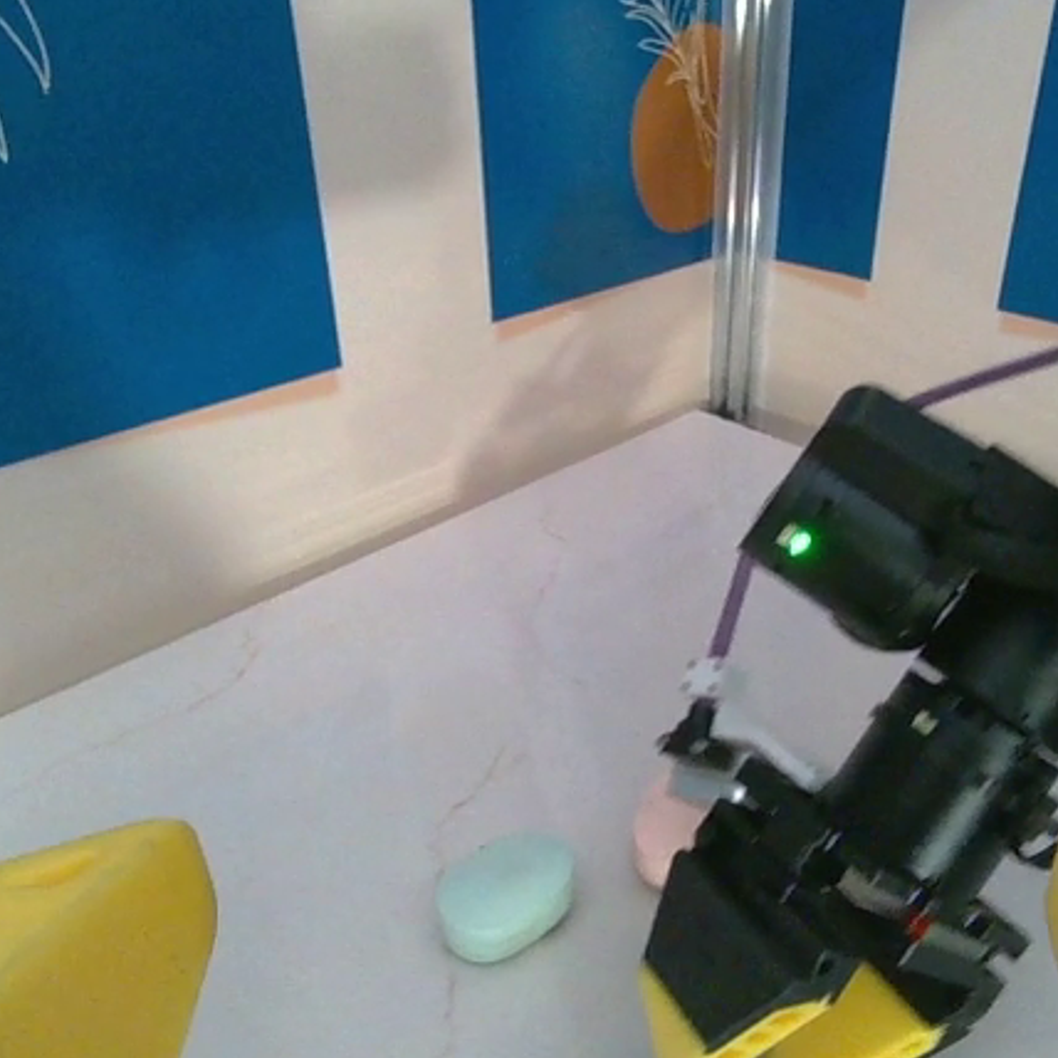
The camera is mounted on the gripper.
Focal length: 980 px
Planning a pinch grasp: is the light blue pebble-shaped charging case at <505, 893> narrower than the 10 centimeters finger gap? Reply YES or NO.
YES
